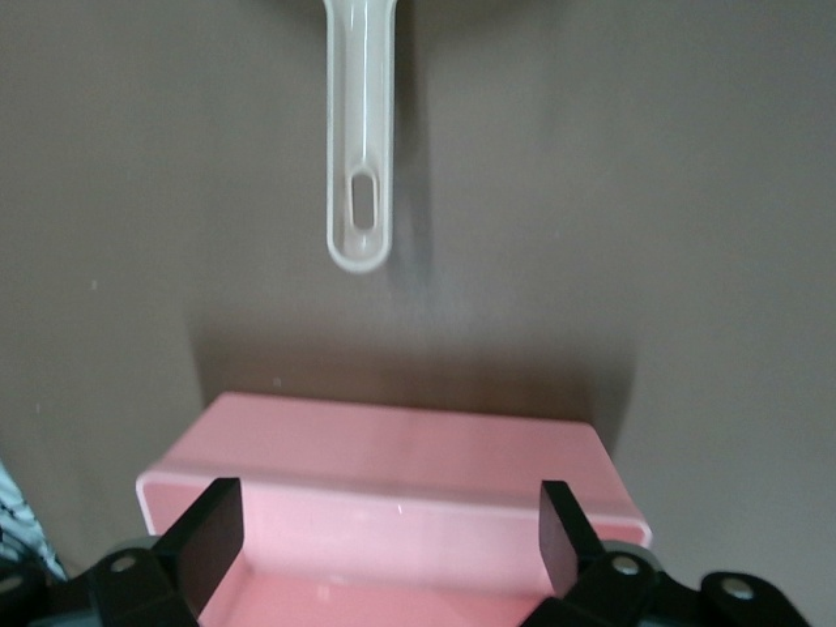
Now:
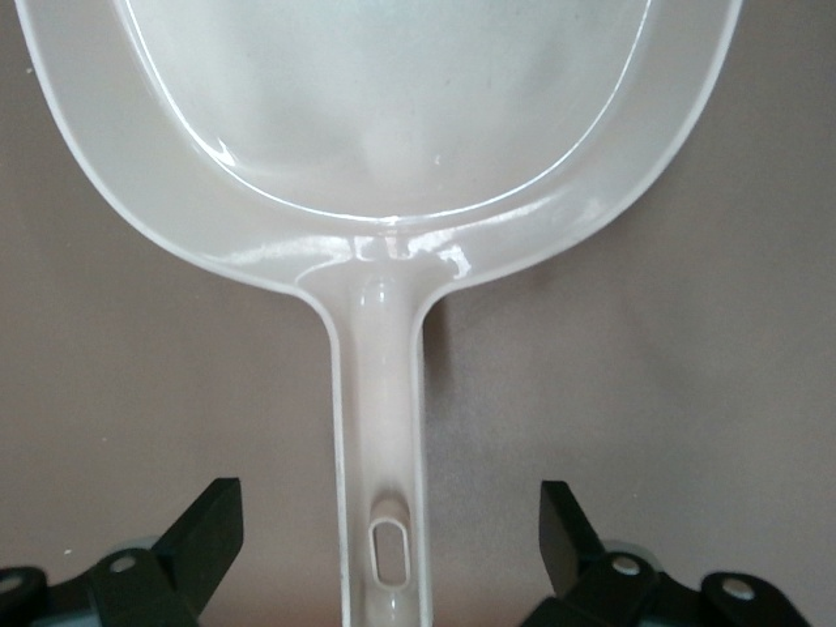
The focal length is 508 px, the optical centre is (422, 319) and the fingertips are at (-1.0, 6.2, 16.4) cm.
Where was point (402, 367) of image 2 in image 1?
[379, 43]
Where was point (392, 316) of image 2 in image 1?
[373, 6]
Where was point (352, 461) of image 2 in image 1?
[339, 128]
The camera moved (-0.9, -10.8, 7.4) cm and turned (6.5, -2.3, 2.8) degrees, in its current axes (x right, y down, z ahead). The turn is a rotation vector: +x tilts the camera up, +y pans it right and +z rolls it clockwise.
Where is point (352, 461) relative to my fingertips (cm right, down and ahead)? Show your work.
Same point in image 1: (339, 128)
Lens distortion: small
Without the rotation = (339, 128) rotated by (-6.5, 2.3, -2.8) degrees = (355, 196)
Disparity in y = 196 - 461 = -265 px
Pixels from centre = 196 - 319 = -123 px
Depth = (focal length * move down - pixels from centre * move ahead) / disparity = (508 * (-10.8) - (-123) * 7.4) / (-265) = (-5486.4 - (-910.2)) / (-265) = -4576.2 / (-265) = 17.3 cm
Right of the camera = (x - centre x) * depth / focal length = (352 - 422) * 17.3 / 508 = -2.4 cm
Down from the camera = (y - centre y) * depth / focal length = (461 - 319) * 17.3 / 508 = 4.8 cm
From the fingertips = (right, down, depth) - fingertips = (-2.4, 4.8, 17.3) - (-1.0, 6.2, 16.4) = (-1.4, -1.4, 0.9) cm
Would the fingertips close on that exact spot? maybe
